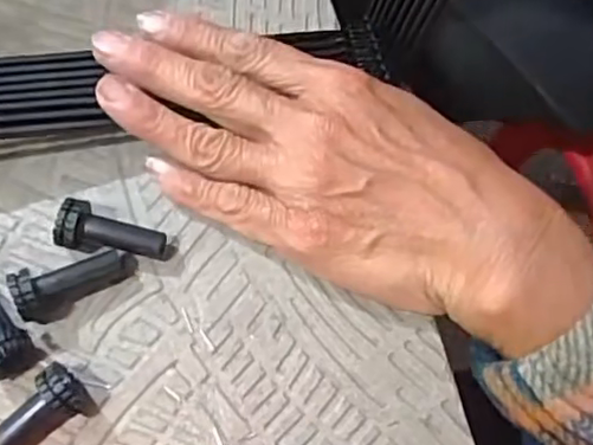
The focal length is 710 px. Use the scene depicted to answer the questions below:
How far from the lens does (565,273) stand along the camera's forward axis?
0.23 meters

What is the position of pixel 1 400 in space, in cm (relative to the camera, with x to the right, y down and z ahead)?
(-9.9, 6.0, 24.1)

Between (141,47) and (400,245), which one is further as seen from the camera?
(141,47)

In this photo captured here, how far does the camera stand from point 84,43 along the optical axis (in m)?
0.30

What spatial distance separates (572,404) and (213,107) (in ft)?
0.51

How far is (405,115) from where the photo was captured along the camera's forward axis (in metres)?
0.24

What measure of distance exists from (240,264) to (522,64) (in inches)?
14.62

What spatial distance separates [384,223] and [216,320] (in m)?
0.07

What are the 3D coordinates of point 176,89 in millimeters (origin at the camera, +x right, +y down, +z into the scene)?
(-43, -48, 255)

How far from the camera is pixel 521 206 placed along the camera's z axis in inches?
9.18

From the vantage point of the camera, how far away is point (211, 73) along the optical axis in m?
0.25

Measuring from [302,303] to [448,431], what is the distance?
0.07 m

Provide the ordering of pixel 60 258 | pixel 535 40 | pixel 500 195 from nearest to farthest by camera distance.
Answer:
pixel 500 195 → pixel 60 258 → pixel 535 40

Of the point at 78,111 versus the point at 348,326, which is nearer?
the point at 348,326

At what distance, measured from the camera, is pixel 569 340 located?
0.22 m

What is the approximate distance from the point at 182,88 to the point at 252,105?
0.03m

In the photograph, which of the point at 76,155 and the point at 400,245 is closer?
the point at 400,245

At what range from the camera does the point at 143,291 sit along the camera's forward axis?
25.4cm

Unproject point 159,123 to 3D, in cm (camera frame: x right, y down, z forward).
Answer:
(-4.8, -3.5, 25.1)

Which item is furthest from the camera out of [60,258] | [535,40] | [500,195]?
[535,40]

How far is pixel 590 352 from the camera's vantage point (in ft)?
0.72

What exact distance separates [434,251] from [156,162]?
104mm

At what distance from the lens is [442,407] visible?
9.35 inches
